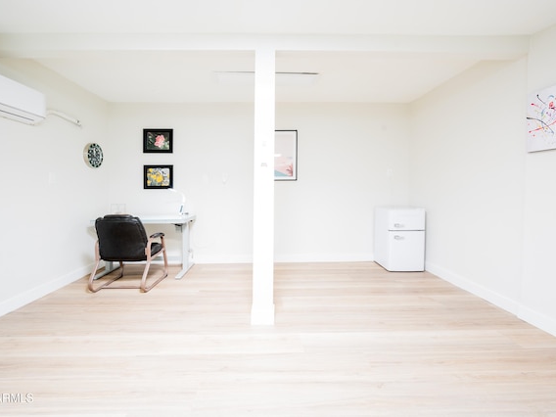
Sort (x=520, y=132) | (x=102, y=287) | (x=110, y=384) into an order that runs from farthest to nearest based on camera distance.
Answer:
1. (x=102, y=287)
2. (x=520, y=132)
3. (x=110, y=384)

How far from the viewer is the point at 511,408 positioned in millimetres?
1289

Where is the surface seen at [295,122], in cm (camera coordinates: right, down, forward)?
(25, -128, 385)

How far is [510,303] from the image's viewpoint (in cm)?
232

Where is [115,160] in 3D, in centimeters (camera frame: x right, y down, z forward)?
(-237, -71, 377)

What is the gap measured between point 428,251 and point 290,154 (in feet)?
7.67

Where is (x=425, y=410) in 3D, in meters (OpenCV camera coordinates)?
(0.72, 0.99, 1.27)

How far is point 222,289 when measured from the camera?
9.35 ft

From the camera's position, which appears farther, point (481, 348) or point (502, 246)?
point (502, 246)

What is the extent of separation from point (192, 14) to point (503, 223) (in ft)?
10.4

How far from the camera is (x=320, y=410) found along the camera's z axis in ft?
4.18

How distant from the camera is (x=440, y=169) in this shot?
327cm

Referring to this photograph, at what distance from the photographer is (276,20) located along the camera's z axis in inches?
76.3

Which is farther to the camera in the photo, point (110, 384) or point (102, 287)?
point (102, 287)

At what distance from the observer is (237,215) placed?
3.86 metres

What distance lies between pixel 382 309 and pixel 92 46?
131 inches

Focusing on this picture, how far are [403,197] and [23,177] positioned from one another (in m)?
4.60

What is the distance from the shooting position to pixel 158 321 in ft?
6.98

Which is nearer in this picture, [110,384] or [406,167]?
[110,384]

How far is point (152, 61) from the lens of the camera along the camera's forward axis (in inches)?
94.1

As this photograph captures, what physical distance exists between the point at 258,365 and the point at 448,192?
2.89 metres

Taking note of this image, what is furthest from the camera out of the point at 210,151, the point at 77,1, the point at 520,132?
the point at 210,151

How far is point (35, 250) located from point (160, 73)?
2.20 meters
